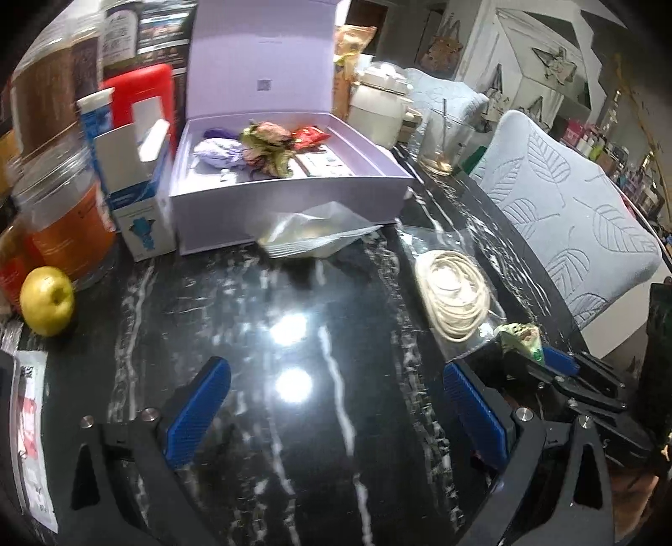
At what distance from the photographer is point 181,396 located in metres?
0.074

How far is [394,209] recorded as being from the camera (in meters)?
0.259

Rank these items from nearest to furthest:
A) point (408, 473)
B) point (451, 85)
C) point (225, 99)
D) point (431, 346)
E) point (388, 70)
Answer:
point (408, 473)
point (431, 346)
point (225, 99)
point (388, 70)
point (451, 85)

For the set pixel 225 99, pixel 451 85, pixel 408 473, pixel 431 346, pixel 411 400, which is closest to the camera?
pixel 408 473

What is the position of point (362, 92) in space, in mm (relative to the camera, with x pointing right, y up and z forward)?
(44, 304, 325)

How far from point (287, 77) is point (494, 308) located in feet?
1.341

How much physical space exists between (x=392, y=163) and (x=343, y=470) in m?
0.280

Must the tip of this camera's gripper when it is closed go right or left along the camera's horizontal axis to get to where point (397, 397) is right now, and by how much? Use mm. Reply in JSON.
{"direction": "right", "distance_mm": 42}

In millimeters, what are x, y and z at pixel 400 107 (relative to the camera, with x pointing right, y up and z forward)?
(106, 285, 334)

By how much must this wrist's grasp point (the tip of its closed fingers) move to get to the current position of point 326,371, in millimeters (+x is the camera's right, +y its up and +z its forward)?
(-5, -21, 28)

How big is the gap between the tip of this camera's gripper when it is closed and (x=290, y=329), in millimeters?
52

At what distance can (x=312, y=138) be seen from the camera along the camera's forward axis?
316 millimetres

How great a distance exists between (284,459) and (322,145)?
1.348 feet

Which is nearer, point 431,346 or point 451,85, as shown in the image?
point 431,346

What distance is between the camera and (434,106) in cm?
60.9

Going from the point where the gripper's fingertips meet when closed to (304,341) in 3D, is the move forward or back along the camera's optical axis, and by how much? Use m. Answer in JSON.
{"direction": "forward", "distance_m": 0.038}

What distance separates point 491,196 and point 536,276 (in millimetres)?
247

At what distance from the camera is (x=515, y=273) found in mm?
276

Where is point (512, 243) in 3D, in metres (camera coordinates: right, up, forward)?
(0.271, 0.062, 0.323)

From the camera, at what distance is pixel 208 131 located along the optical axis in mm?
285

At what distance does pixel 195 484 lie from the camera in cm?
9.5

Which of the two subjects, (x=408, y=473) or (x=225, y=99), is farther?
(x=225, y=99)

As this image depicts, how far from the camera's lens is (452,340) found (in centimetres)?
18.7

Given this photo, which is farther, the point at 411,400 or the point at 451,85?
the point at 451,85

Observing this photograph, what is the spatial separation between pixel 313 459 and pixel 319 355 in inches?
2.67

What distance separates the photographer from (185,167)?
22.7 cm

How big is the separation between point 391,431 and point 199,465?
0.117 m
